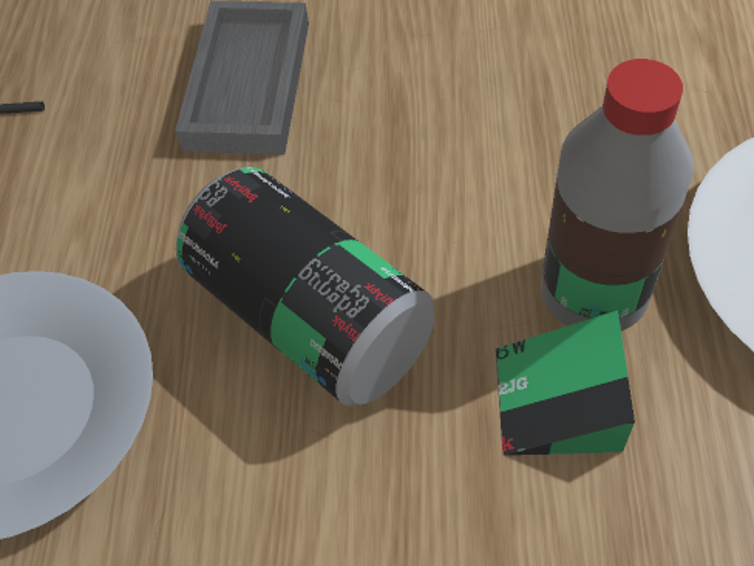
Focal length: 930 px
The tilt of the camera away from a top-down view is 35°.
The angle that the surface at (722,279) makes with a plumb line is 64°.
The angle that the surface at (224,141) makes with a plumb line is 1°.
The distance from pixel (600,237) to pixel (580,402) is 79 millimetres.
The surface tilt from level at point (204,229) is 38°.
